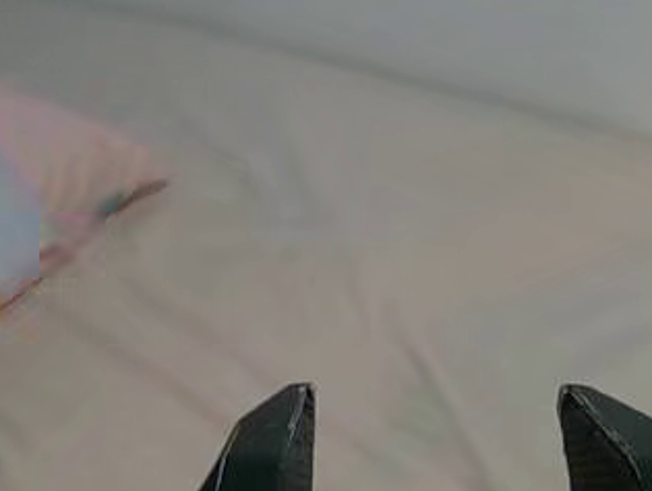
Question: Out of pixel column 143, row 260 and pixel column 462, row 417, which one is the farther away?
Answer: Pixel column 143, row 260.

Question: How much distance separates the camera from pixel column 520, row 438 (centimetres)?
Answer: 55.0 cm.

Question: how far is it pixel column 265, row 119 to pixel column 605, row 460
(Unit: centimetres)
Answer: 80.4 cm.

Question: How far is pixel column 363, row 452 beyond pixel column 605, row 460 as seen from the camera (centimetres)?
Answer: 43.2 cm.

